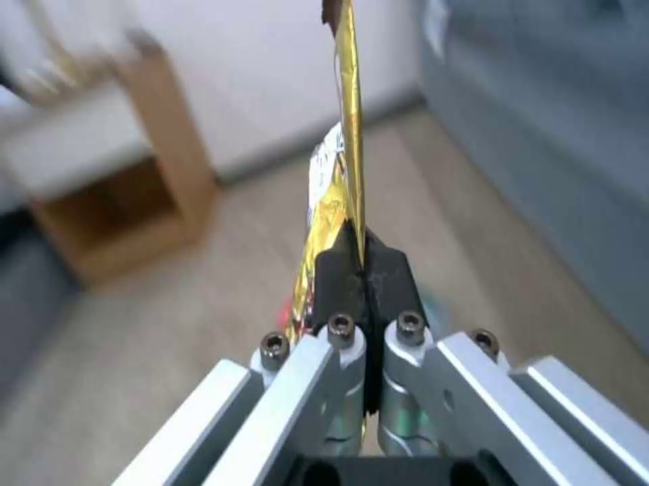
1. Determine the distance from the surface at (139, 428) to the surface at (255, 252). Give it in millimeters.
approximately 407mm
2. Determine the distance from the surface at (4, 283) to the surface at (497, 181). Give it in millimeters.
approximately 1247mm
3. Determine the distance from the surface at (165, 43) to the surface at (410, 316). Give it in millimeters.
approximately 1265mm
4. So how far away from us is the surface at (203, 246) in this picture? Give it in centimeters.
approximately 101.5cm
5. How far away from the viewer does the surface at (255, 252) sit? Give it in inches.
approximately 35.5in
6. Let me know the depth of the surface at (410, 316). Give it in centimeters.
approximately 9.4cm
